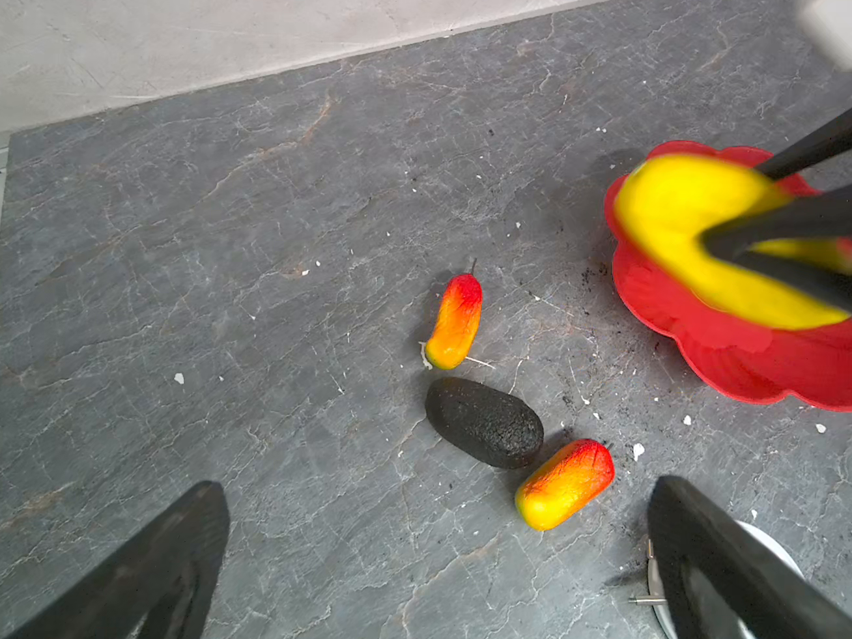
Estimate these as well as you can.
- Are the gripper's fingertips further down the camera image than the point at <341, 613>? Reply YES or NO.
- NO
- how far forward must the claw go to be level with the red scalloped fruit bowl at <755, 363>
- 9.3 in
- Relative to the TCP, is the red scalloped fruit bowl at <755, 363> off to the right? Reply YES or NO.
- YES
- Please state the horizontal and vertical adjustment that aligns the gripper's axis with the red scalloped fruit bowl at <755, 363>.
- 10.9 in to the right / 6.1 in down
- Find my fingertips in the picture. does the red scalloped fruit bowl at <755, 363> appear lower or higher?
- higher
